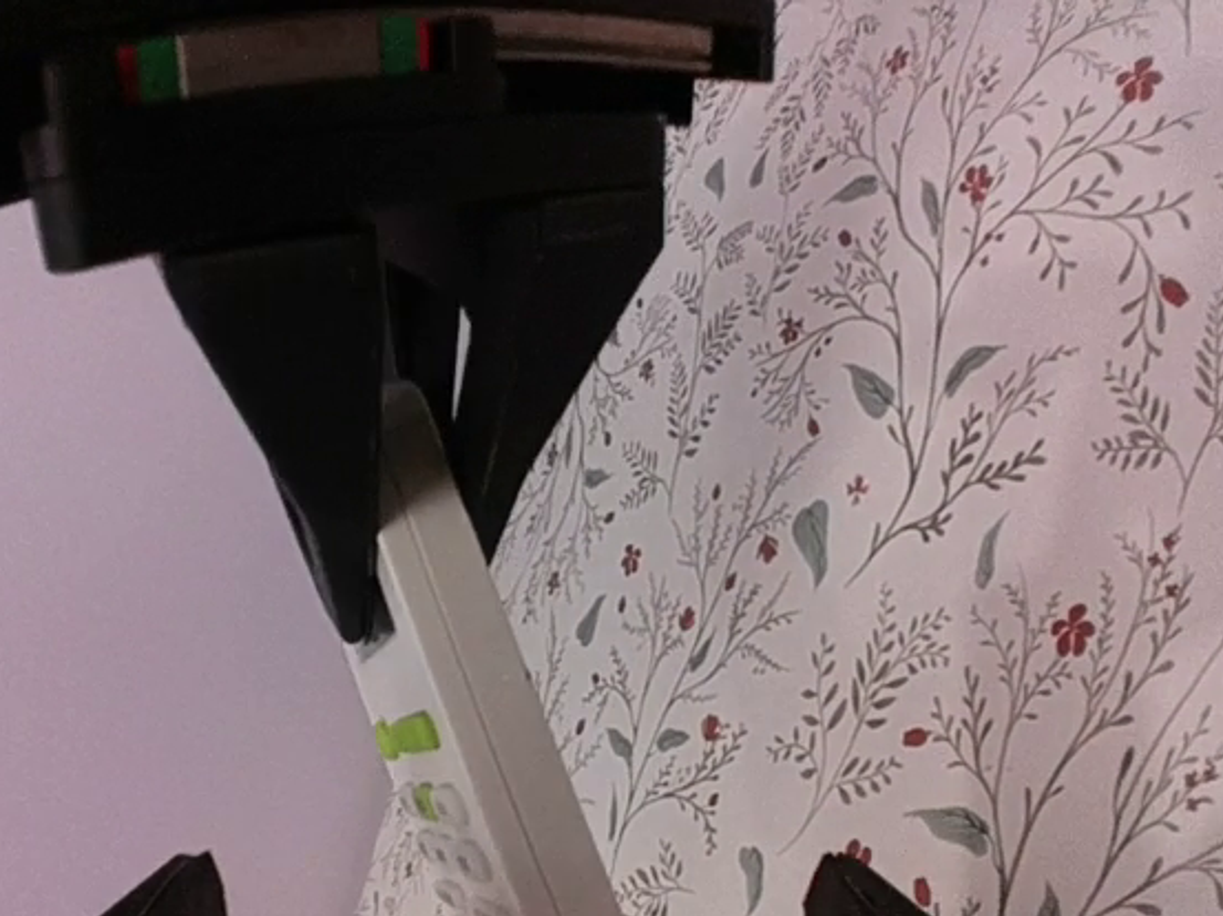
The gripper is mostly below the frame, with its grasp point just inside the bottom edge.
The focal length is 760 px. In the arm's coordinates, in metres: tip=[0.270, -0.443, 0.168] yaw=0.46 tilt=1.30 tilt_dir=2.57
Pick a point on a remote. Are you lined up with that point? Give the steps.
Remote: pixel (485, 753)
Going straight down, the gripper lands at: (542, 910)
Offset right in the picture ≈ 0.002 m
Offset up in the picture ≈ 0.021 m
Picture right, in the arm's axes = (cos(yaw), sin(yaw)) = (cos(0.46), sin(0.46)) = (0.896, 0.444)
Picture up, in the arm's axes = (-sin(yaw), cos(yaw)) = (-0.444, 0.896)
Move = offset right * picture right + offset up * picture up = 0.002 * (0.896, 0.444) + 0.021 * (-0.444, 0.896) = (-0.008, 0.020) m
New position = tip + move = (0.270, -0.443) + (-0.008, 0.020) = (0.262, -0.423) m
Length of the move = sqrt((-0.008)^2 + 0.020^2) = 0.022 m
Lined up (within 0.02 m)? 0.022 >= 0.02, so no
